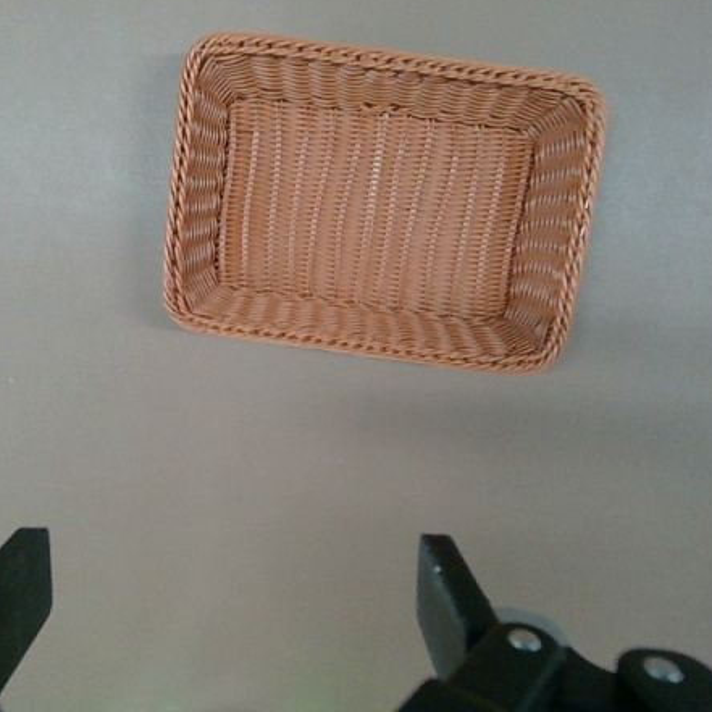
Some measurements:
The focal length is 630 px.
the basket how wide The basket: about 24.6cm.
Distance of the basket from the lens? That's 57.2cm.
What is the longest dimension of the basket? 34.4cm end to end.
